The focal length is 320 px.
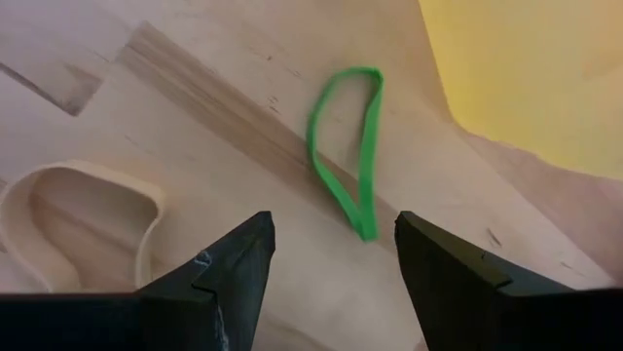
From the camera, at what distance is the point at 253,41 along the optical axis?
4.76 inches

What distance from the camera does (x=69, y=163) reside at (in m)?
0.116

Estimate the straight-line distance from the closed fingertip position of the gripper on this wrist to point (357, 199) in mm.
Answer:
34

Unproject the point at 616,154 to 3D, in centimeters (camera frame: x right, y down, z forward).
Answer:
(16.0, -0.9, 16.3)

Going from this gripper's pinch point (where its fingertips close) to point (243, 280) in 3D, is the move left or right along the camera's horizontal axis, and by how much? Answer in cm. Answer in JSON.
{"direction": "left", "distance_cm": 2.6}

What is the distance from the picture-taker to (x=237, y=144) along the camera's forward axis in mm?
127

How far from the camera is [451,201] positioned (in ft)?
0.492

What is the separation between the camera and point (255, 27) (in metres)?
0.120

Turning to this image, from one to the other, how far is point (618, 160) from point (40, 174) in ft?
0.874

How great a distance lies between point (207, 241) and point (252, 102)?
0.197 ft

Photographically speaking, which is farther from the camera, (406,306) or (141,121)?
(406,306)

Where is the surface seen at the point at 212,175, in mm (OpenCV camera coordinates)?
(-39, 1, 127)

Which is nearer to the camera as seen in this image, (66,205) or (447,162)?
(66,205)

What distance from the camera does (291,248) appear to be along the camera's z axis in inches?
5.49

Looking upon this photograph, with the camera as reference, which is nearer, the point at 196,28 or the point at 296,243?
the point at 196,28

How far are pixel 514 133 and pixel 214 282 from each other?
0.497ft

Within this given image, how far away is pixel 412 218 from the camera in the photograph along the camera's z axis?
98 millimetres

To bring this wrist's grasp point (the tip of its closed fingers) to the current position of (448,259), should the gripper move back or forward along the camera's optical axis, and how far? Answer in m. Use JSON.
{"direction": "back", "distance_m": 0.036}

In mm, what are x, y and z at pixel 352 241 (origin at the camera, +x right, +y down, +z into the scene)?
(19, 31, 144)

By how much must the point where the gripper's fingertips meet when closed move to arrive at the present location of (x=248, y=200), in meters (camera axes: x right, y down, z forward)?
(-0.036, -0.007, 0.023)

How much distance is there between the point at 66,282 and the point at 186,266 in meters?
0.093

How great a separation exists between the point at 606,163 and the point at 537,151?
0.044 meters

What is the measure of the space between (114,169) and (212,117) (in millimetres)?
42

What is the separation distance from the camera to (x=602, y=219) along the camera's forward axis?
17.0cm

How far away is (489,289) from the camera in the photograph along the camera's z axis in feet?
0.199
